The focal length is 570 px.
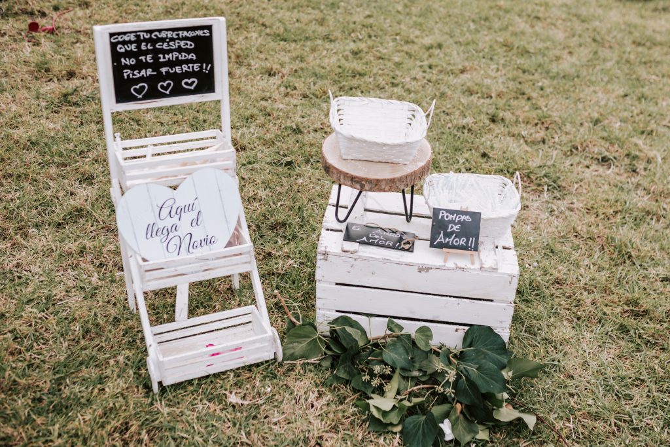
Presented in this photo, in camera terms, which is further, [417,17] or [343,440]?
[417,17]

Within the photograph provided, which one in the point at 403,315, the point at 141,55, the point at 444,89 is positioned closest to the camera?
the point at 141,55

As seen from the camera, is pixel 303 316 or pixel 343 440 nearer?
pixel 343 440

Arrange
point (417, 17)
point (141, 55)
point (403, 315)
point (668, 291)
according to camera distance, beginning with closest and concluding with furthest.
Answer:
point (141, 55) → point (403, 315) → point (668, 291) → point (417, 17)

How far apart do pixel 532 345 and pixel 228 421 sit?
1.49 m

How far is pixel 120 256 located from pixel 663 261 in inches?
122

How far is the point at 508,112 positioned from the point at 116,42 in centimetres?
336

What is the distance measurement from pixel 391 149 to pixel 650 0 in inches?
263

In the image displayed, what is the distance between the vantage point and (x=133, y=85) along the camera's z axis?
217 centimetres

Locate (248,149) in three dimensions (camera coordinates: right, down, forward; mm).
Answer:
(-603, -514, 3932)

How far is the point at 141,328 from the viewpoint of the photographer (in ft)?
8.61

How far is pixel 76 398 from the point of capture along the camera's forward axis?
2287 mm

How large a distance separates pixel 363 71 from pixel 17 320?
334cm

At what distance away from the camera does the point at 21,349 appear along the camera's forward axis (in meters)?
2.48

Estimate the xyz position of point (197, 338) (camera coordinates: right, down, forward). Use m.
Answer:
(-0.62, 0.51, 2.54)

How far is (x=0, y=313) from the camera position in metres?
2.63

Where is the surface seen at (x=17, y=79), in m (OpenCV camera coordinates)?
(-2.39, -1.08, 4.26)

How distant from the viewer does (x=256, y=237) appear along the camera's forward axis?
3.26 m

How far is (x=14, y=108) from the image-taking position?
3979 millimetres

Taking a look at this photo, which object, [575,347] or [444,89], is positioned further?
[444,89]

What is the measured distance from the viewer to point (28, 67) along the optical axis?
14.4ft

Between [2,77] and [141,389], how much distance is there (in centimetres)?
312

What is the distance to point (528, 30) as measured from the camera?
19.4ft
